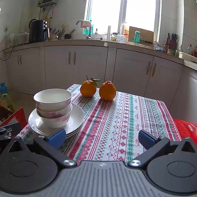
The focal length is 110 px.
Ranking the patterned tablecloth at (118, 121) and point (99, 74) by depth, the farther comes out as point (99, 74).
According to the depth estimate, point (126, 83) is 118 cm from the camera.
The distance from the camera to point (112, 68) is 114 cm.
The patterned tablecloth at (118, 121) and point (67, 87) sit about 104 cm from each other.
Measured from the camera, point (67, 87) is 133 cm away.
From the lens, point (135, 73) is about 111 cm away.
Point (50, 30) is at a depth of 144 cm.
